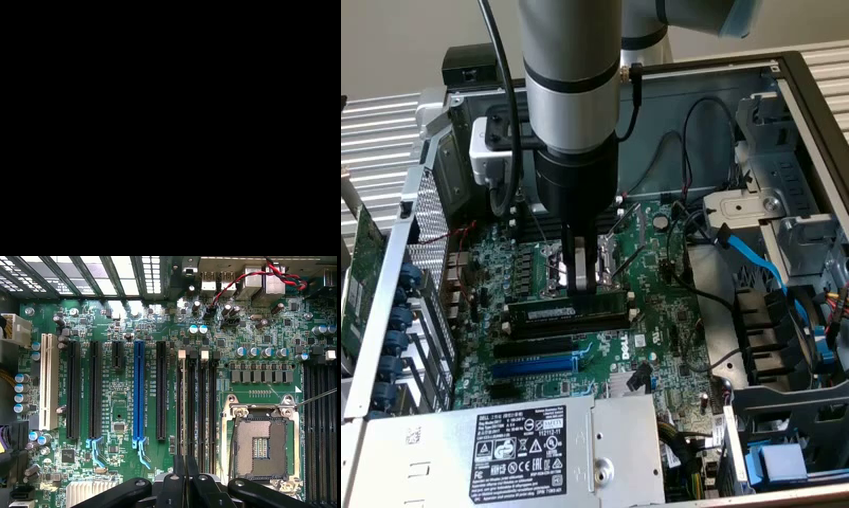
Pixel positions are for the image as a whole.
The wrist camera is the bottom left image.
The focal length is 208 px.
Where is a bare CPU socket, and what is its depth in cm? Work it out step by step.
Location: (260, 447)
Opposite edges: (260, 418), (260, 479)
Size in pixels = 479 − 418 = 61 px
Physical size ≈ 5.8 cm
Distance from the camera = focal length × physical size ÷ size in pixels = 208 × 5.8 ÷ 61 = 19.8 cm
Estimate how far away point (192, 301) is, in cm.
20.3
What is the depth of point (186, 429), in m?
0.20
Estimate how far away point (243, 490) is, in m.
0.10
